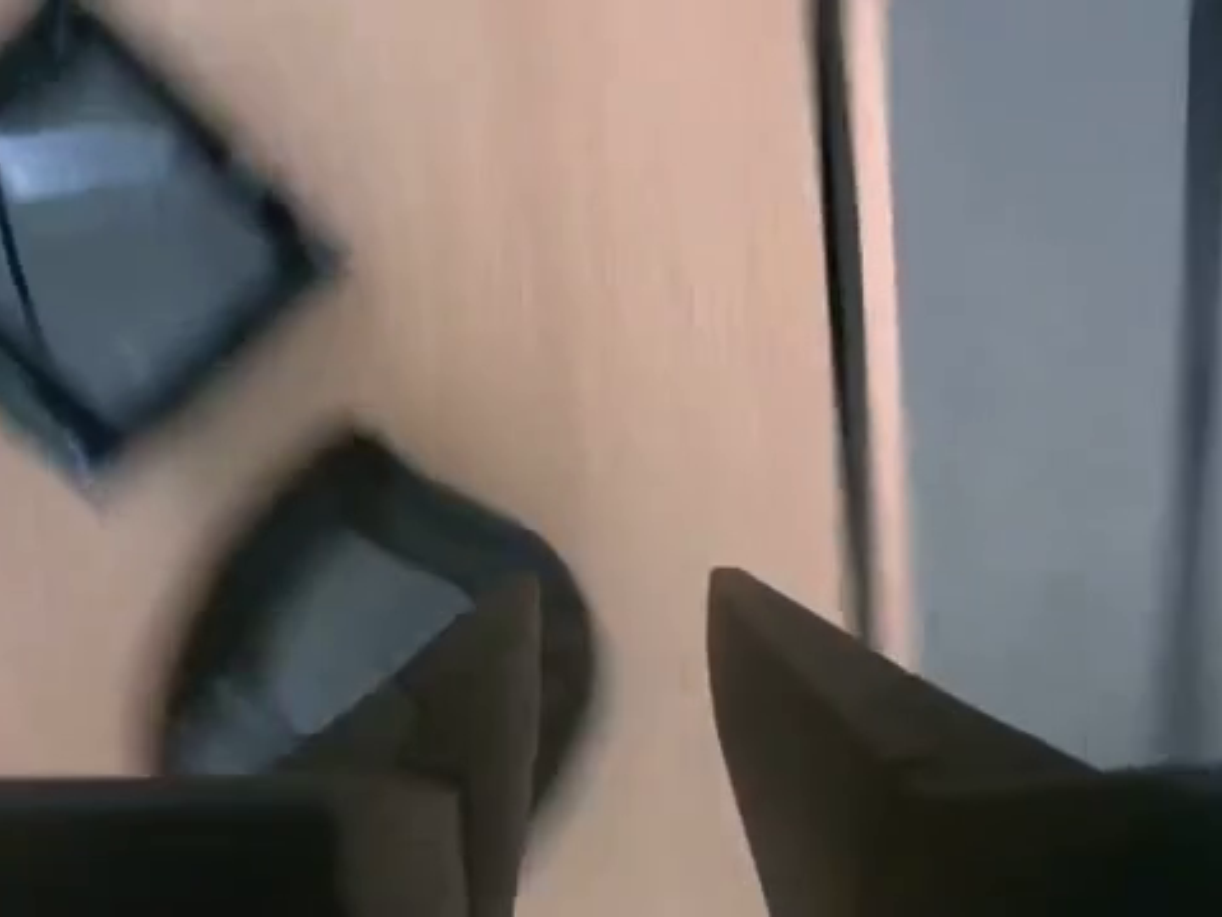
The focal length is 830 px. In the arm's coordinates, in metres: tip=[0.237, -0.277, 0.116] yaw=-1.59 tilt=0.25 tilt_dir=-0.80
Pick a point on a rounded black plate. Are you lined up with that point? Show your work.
Rounded black plate: pixel (342, 635)
Where the gripper would land: (537, 483)
Gap right in the picture ≈ -0.044 m
Gap up in the picture ≈ -0.033 m
Picture right, in the arm's axes = (cos(yaw), sin(yaw)) = (cos(-1.59), sin(-1.59)) = (-0.019, -1.000)
Picture up, in the arm's axes = (-sin(yaw), cos(yaw)) = (1.000, -0.019)
Move = gap right * picture right + gap up * picture up = -0.044 * (-0.019, -1.000) + (-0.033) * (1.000, -0.019) = (-0.032, 0.045) m
Goal = tip + move = (0.237, -0.277) + (-0.032, 0.045) = (0.205, -0.232) m
Distance to move = sqrt((-0.032)^2 + 0.045^2) = 0.055 m
Lined up (within 0.02 m)? 0.055 >= 0.02, so no
